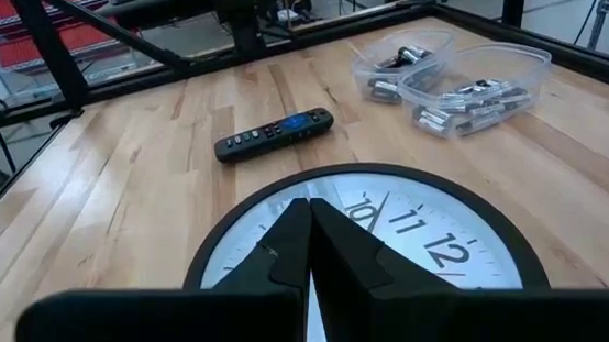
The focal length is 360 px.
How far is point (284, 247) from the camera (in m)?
0.072
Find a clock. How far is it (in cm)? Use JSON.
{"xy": [429, 218], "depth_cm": 22.3}
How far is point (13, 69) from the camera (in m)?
3.288
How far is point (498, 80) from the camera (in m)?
0.426
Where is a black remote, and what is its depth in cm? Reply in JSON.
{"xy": [307, 124], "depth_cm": 40.3}
